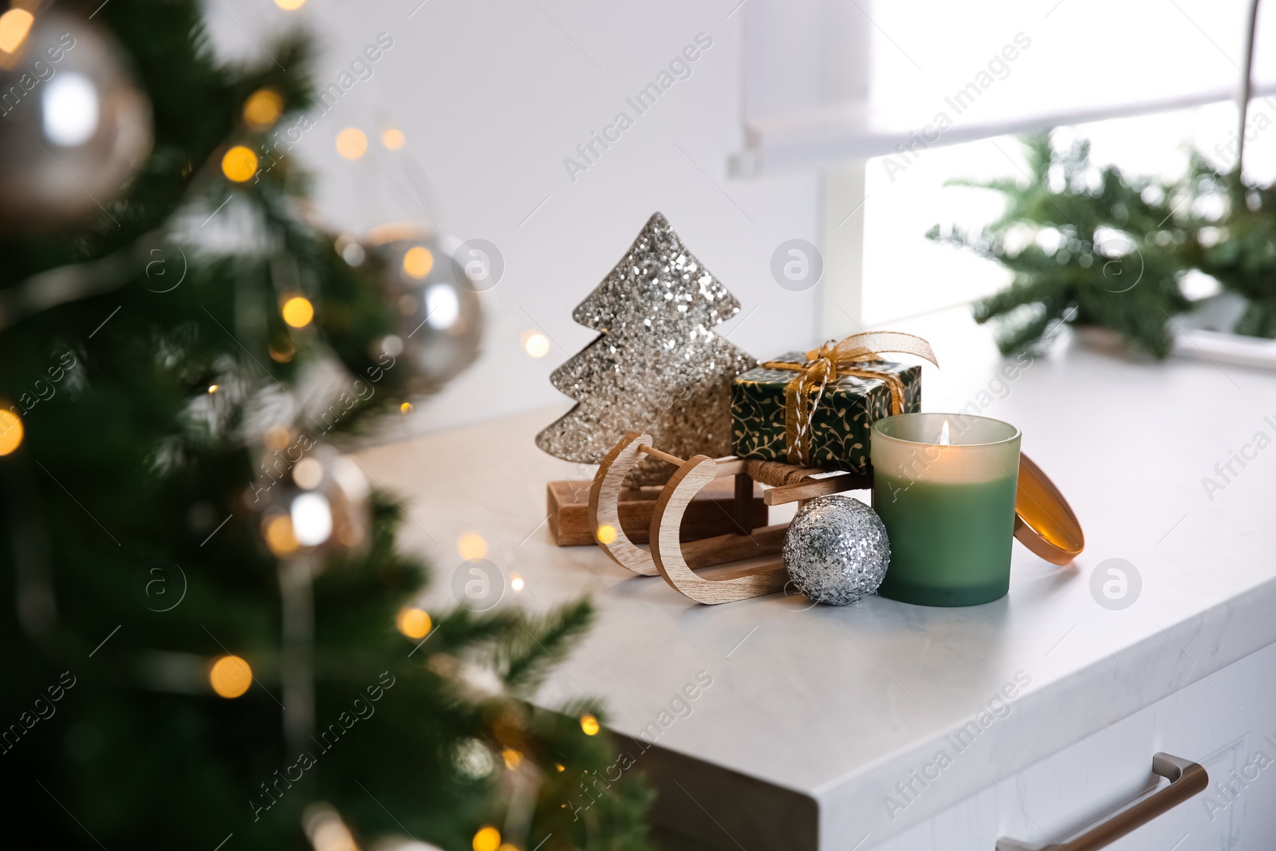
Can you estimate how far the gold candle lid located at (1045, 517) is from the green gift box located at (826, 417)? 13.5 centimetres.
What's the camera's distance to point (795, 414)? 92.8 centimetres.
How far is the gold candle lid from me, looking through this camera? 95.7 centimetres.
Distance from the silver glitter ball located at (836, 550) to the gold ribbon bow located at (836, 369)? 10.9 centimetres.
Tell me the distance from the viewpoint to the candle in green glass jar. 88.1 centimetres.
